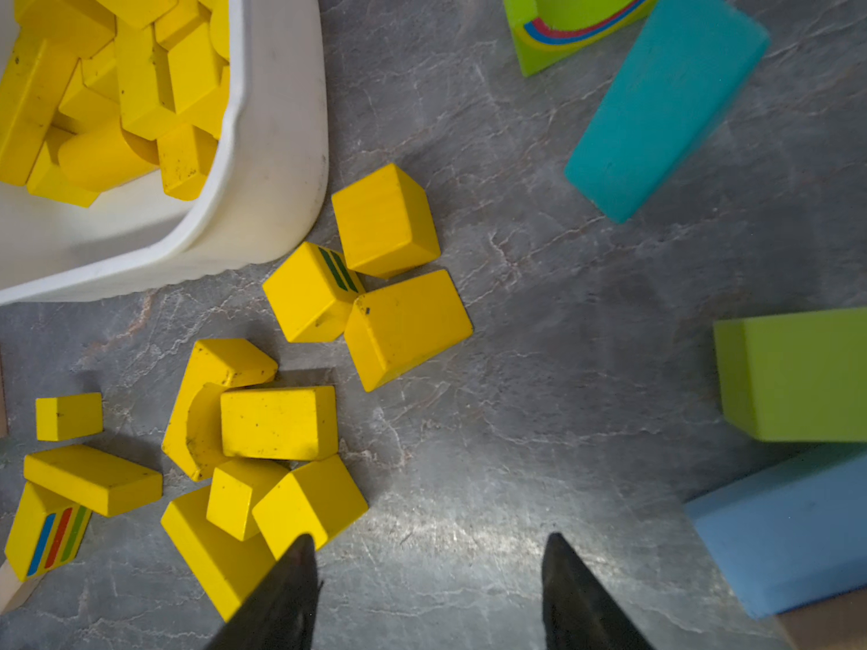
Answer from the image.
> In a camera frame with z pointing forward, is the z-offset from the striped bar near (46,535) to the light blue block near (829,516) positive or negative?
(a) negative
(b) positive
(a) negative
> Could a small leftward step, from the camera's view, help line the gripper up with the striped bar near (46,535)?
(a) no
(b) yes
(b) yes
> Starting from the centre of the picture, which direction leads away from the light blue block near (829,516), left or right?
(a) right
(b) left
(b) left
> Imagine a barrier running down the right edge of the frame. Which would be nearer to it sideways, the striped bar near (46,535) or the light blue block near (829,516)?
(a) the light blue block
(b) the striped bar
(a) the light blue block
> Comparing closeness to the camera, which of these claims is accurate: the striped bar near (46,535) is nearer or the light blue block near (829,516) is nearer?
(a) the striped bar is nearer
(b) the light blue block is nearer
(b) the light blue block is nearer
